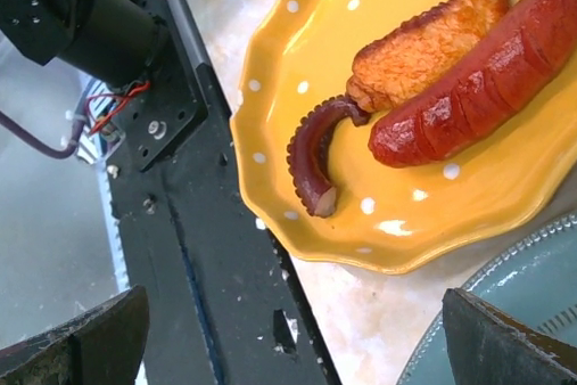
Query: To slide the sausage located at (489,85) toward the centre of the photo, which side of it should you push on, right or left?
Result: right
Query: If this image is rotated 90 degrees counterclockwise, would the sausage end up below or above the gripper?
Result: above
